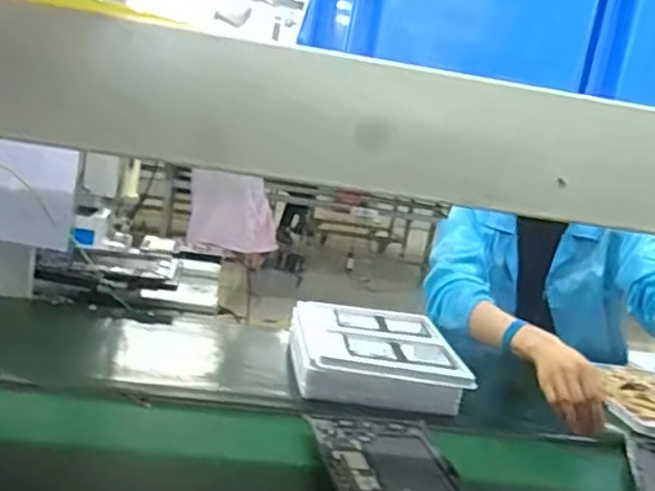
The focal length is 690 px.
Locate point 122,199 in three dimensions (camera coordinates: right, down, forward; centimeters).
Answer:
(-46.3, -10.5, 153.7)

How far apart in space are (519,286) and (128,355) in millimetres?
851

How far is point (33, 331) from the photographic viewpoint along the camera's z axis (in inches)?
46.94

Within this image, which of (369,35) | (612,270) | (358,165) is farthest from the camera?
(612,270)

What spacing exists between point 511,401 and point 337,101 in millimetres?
1049

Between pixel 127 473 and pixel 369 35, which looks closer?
pixel 369 35

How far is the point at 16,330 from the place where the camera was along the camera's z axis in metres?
1.179

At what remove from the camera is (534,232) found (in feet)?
4.558

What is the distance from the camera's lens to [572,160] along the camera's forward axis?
0.279m

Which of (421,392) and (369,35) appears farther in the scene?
(421,392)

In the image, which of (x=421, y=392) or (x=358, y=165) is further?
(x=421, y=392)

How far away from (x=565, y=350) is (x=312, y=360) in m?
0.392

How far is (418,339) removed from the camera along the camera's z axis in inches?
46.62

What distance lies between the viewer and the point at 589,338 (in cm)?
137.6

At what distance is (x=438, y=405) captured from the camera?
1022 mm

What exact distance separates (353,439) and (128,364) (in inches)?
30.84

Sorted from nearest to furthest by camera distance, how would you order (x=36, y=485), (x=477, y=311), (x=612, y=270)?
(x=36, y=485) < (x=477, y=311) < (x=612, y=270)

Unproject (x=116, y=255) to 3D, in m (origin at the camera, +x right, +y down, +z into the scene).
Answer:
(-0.447, 0.022, 1.441)

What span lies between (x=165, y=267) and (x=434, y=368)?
2.070 ft

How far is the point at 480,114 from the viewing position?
27.2 centimetres

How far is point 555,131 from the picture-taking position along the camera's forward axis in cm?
27.9

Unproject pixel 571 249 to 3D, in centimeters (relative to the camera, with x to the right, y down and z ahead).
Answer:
(48.3, 0.9, 138.7)

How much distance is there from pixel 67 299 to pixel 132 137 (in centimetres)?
110.3
